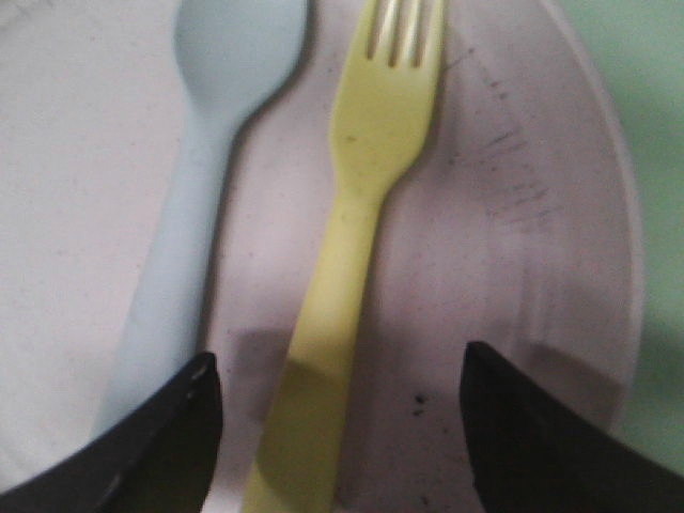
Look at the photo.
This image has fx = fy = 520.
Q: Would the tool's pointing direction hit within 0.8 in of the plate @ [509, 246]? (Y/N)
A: N
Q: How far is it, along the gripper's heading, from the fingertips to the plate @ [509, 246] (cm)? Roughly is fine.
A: about 3 cm
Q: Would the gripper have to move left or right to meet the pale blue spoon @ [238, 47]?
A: left
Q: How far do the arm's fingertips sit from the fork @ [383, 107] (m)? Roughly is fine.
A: about 0.07 m
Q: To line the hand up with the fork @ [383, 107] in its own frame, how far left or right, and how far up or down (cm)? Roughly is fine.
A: right 1 cm and up 6 cm
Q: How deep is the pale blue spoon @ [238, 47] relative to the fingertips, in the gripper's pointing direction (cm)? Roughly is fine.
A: about 4 cm
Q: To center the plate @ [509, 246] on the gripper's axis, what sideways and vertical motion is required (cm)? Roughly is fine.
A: right 4 cm and up 2 cm
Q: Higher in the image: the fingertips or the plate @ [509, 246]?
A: the plate @ [509, 246]
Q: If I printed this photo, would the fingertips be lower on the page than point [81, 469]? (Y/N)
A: N
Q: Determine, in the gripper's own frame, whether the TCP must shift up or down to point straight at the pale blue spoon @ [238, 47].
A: up
